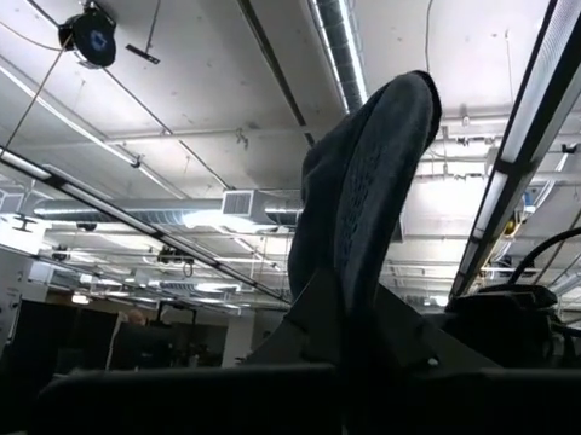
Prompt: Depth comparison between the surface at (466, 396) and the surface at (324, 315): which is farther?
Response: surface at (324, 315)

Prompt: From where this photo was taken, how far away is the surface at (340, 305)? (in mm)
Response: 84

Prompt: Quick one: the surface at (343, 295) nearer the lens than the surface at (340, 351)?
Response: no

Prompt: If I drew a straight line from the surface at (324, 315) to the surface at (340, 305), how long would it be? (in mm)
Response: 9

